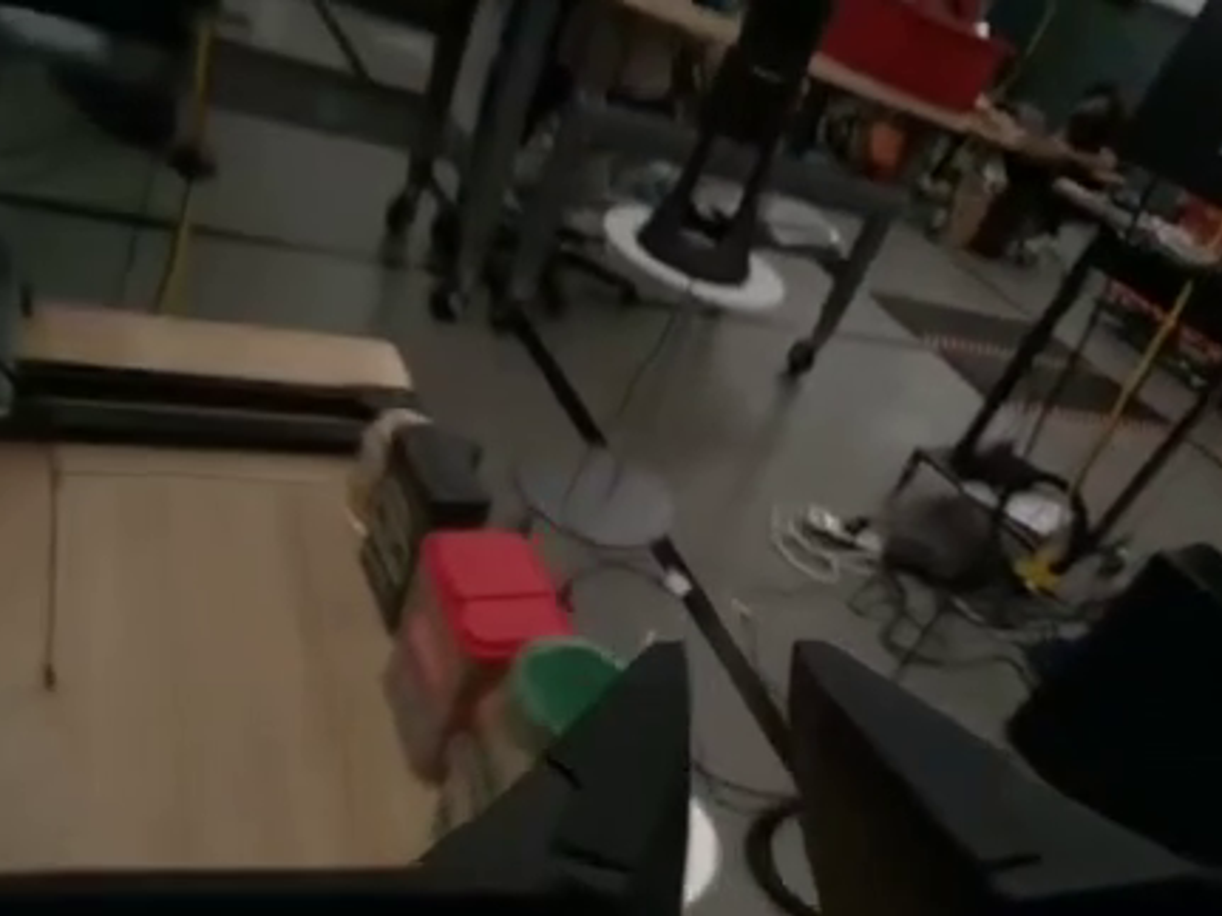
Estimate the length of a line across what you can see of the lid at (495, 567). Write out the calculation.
Physical size ≈ 4.8 cm
Endpoints: (423, 567), (545, 567)
Size in the image = 545 - 423 = 122 px
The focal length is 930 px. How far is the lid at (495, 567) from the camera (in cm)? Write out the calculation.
Depth = focal length * physical size / size in the image = 930 * 4.8 / 122 = 36.6 cm
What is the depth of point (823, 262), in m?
3.197
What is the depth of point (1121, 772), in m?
1.941
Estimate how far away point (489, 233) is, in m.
2.636
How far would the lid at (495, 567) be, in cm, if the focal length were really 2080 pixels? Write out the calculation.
Depth = focal length * physical size / size in the image = 2080 * 4.8 / 122 = 81.8 cm
